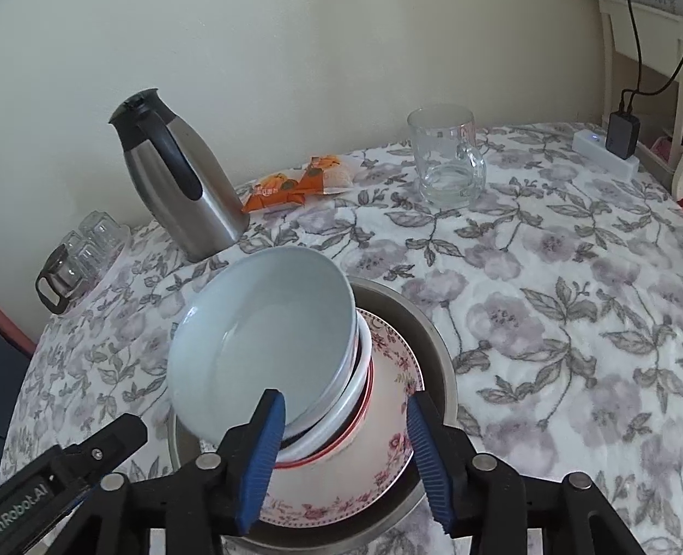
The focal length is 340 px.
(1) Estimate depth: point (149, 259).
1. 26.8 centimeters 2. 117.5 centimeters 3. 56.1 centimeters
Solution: 3. 56.1 centimeters
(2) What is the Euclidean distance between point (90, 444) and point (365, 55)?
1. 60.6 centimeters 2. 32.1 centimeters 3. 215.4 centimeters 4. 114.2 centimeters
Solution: 1. 60.6 centimeters
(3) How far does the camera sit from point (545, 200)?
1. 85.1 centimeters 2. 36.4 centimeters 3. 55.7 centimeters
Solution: 2. 36.4 centimeters
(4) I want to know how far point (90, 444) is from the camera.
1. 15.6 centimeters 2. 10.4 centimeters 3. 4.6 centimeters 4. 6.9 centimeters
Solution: 2. 10.4 centimeters
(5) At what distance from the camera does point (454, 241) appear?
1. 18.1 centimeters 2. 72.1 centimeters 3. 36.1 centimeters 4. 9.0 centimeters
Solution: 3. 36.1 centimeters
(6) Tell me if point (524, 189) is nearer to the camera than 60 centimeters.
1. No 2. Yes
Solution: 2. Yes
